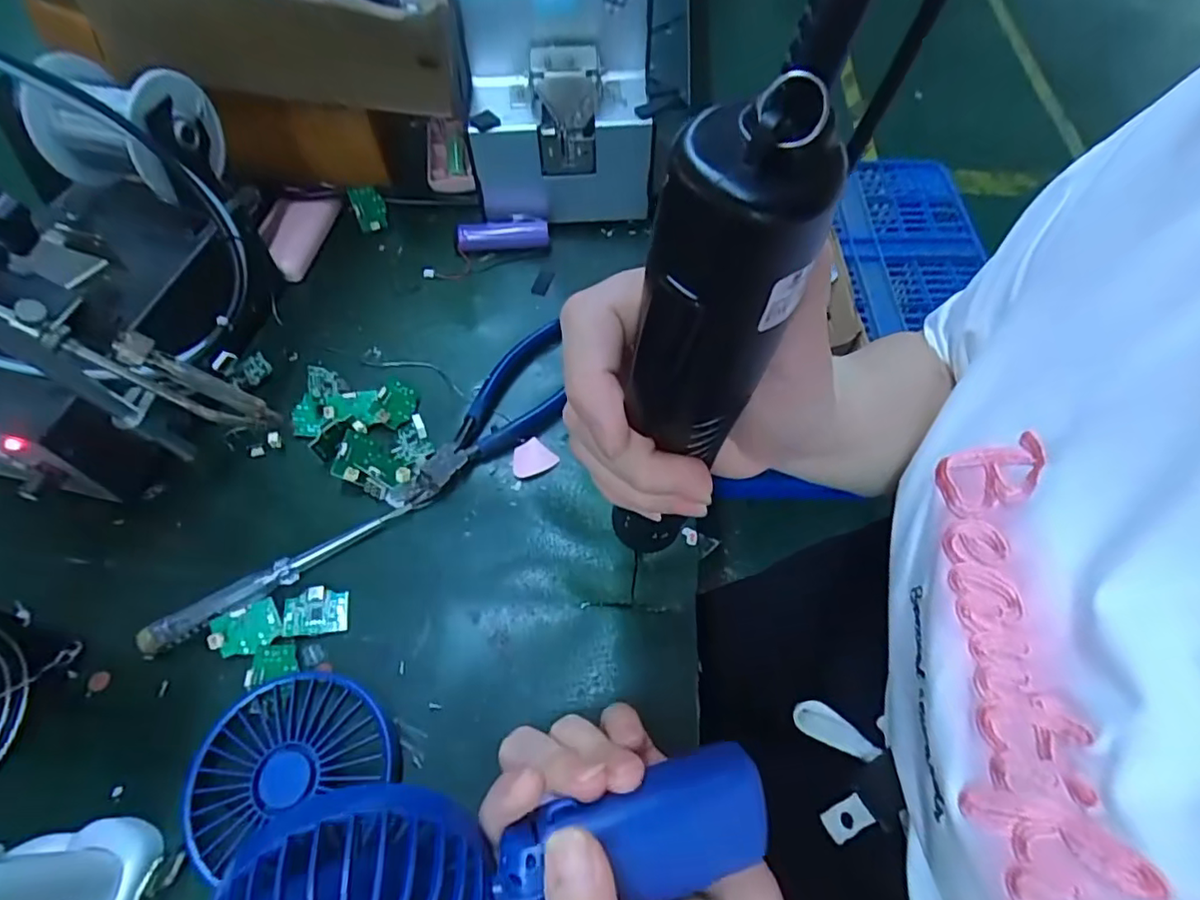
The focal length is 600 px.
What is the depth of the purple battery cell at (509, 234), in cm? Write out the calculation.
Edges: (456, 240), (549, 232)
True size across the line of sight ≈ 6.9 cm
Size in pixels = √((549 - 456)² + (240 - 232)²) = 93 px
Depth = focal length × true size / size in pixels = 600 × 6.9 / 93 = 44.5 cm
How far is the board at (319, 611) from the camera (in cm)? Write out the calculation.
Edges: (283, 611), (348, 611)
True size across the line of sight ≈ 3.3 cm
Size in pixels = 348 - 283 = 65 px
Depth = focal length × true size / size in pixels = 600 × 3.3 / 65 = 30.5 cm
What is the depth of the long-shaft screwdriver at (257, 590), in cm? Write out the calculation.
Edges: (137, 648), (410, 510)
True size across the line of sight ≈ 16.0 cm
Size in pixels = √((410 - 137)² + (648 - 510)²) = 306 px
Depth = focal length × true size / size in pixels = 600 × 16.0 / 306 = 31.4 cm
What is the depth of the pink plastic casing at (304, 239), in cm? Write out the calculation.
Edges: (335, 197), (288, 282)
True size across the line of sight ≈ 7.1 cm
Size in pixels = √((335 - 288)² + (282 - 197)²) = 97 px
Depth = focal length × true size / size in pixels = 600 × 7.1 / 97 = 43.9 cm
